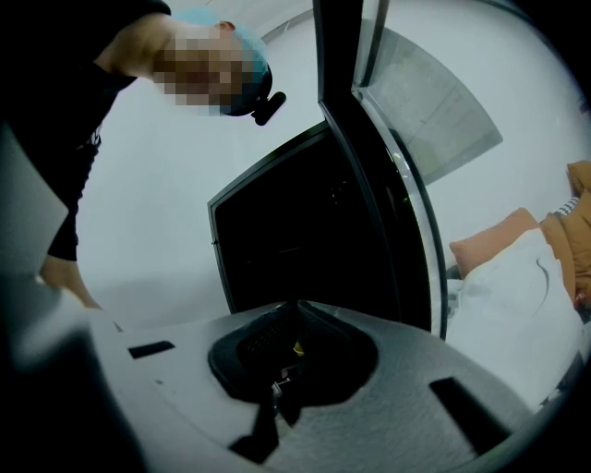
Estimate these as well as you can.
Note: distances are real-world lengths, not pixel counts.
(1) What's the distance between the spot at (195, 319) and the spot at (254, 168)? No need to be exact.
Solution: 62 centimeters
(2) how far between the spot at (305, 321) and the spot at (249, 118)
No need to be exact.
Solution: 106 centimeters
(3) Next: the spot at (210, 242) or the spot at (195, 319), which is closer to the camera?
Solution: the spot at (195, 319)
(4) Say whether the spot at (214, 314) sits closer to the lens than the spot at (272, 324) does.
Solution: no
